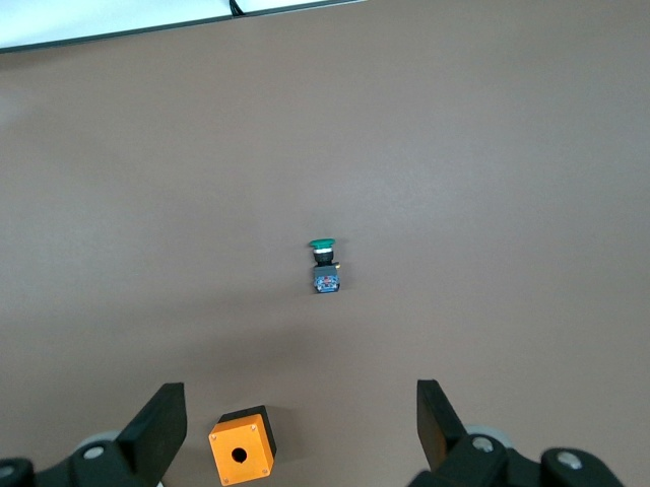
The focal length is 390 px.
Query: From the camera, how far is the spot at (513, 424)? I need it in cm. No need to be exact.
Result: 59 cm
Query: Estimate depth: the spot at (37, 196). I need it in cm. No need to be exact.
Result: 61 cm
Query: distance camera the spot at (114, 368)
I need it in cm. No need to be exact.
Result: 62 cm
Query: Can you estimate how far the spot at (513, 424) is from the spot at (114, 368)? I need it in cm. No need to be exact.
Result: 63 cm
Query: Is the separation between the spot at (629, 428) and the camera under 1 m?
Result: yes
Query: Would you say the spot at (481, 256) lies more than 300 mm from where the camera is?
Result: yes
